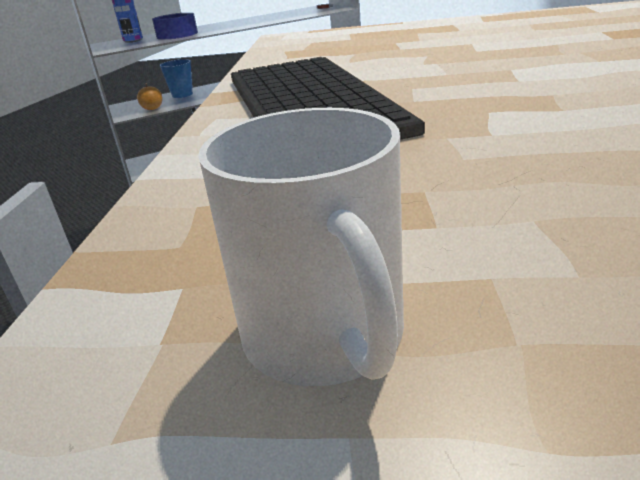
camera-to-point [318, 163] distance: 10.0 inches
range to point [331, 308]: 8.1 inches
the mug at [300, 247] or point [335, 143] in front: The mug at [300, 247]
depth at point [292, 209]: 7.2 inches
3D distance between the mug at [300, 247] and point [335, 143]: 3.0 inches
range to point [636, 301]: 9.9 inches
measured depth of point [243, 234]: 7.7 inches
